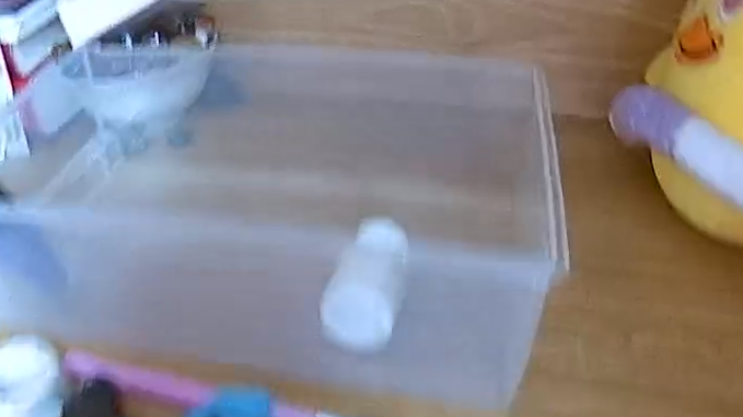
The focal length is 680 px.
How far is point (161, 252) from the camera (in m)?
0.234
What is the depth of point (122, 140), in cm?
40.1
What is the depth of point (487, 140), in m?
0.332
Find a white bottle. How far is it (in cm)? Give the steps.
Location: (361, 287)
Edges: (333, 273), (404, 295)
Size in the image = √((404 − 333)² + (295 − 273)²) = 74 px
Physical size ≈ 2.4 cm
Depth = focal length × physical size ÷ size in the image = 680 × 2.4 ÷ 74 = 22.1 cm
